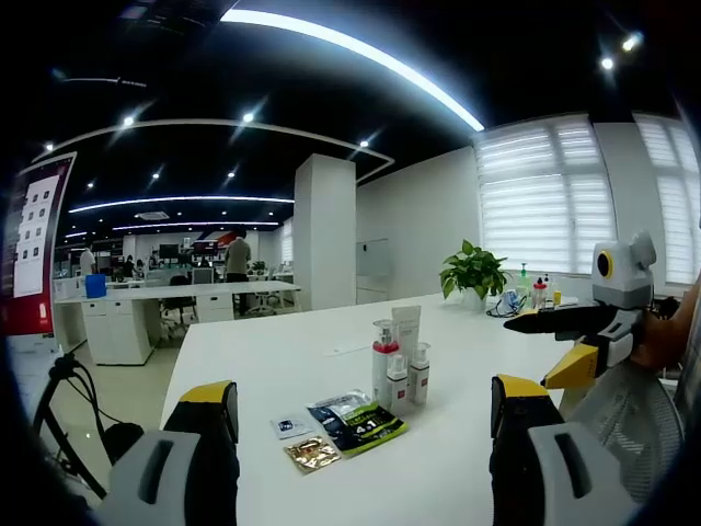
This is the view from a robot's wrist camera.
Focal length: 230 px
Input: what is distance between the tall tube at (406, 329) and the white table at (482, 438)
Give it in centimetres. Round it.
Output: 24 centimetres
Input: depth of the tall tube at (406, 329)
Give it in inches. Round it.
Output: 16 inches
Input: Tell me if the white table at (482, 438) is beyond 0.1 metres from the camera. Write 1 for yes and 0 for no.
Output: 1
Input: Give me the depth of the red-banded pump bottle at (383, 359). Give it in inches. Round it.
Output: 14 inches
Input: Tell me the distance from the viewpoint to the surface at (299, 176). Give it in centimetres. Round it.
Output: 327 centimetres
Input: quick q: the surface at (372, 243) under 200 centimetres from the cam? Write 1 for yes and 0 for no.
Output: 0
